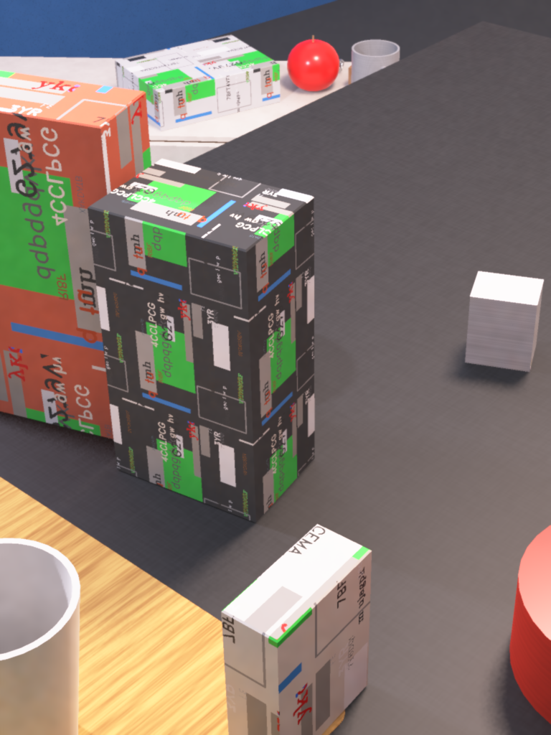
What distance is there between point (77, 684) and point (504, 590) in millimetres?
228

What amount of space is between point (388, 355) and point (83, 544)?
251mm

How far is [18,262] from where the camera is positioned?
716 mm

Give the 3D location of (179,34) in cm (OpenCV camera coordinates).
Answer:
(-27.8, -96.7, 370.6)

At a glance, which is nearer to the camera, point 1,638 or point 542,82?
point 1,638

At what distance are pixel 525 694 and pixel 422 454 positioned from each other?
185mm

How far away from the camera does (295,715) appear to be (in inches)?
21.58

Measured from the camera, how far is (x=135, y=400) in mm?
700

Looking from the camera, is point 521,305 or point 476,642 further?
point 521,305

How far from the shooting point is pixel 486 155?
1.081 metres

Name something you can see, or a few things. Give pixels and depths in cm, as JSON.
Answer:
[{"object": "box", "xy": [299, 639], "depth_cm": 52.5}]

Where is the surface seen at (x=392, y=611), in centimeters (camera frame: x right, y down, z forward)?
(5.9, 12.2, 64.2)

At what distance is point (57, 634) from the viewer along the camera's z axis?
1.662 ft

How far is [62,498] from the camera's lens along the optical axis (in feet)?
2.360

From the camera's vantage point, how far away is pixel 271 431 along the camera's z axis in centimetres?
68.3

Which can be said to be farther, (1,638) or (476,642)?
(476,642)

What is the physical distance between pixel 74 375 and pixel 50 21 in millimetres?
2865

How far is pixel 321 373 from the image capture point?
2.680 feet
